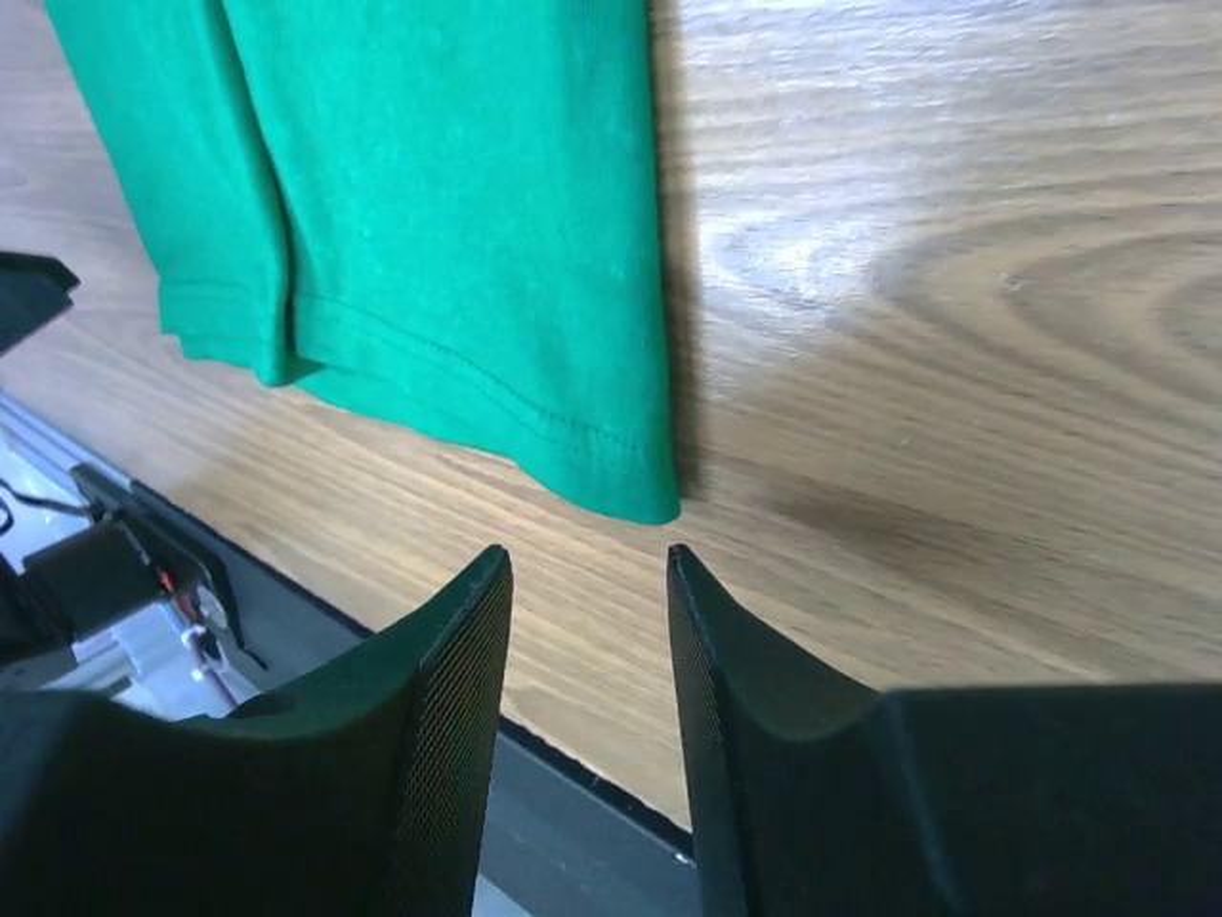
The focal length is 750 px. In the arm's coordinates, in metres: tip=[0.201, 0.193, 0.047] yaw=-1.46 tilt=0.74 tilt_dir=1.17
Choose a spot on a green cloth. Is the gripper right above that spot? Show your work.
Green cloth: pixel (461, 144)
Where the gripper would land: (664, 501)
Error right in the image ≈ -0.060 m
Error up in the image ≈ 0.070 m
Image right, in the arm's axes = (cos(yaw), sin(yaw)) = (cos(-1.46), sin(-1.46)) = (0.111, -0.994)
Image up, in the arm's axes = (-sin(yaw), cos(yaw)) = (0.994, 0.111)
Move = error right · image right + error up · image up = -0.060 · (0.111, -0.994) + 0.070 · (0.994, 0.111) = (0.063, 0.067) m
Target = tip + move = (0.201, 0.193) + (0.063, 0.067) = (0.264, 0.260) m
Length of the move = √(0.063² + 0.067²) = 0.092 m
Lined up (within 0.02 m)? 0.092 ≥ 0.02, so no
